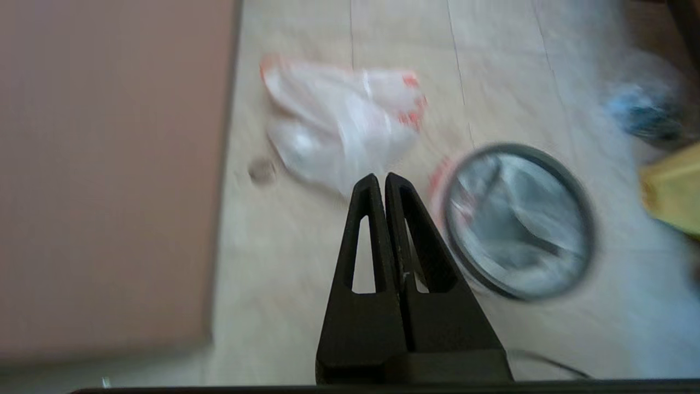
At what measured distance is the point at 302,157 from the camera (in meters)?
0.759

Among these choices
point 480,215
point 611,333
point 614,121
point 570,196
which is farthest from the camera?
point 614,121

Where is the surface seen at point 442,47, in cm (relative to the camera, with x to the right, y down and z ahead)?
(27.8, -45.7, 104.6)

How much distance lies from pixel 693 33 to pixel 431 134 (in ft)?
3.553

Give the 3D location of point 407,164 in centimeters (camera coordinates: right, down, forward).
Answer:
(14.5, -9.1, 87.4)

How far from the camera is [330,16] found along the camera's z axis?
1026 mm

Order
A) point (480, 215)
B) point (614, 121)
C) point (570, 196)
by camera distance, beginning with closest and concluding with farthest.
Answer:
point (570, 196)
point (480, 215)
point (614, 121)

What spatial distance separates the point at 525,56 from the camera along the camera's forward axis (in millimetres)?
1079

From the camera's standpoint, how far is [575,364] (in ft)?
2.549

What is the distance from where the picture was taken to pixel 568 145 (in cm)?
95.7

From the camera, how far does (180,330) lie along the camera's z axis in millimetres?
604

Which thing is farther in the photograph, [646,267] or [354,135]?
[646,267]

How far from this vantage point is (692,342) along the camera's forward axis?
32.69 inches

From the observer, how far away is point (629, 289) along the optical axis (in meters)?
0.853

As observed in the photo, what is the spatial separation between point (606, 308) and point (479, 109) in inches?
22.97

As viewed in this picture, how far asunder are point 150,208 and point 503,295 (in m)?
0.570

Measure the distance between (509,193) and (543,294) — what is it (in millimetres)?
195

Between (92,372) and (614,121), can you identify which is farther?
(614,121)

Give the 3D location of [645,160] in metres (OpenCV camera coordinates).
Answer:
(0.823, -0.114, 0.969)

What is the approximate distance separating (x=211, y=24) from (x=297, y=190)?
0.424 m

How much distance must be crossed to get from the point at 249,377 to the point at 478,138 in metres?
0.774

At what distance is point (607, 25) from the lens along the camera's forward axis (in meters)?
1.199

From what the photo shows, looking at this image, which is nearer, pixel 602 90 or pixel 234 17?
pixel 234 17
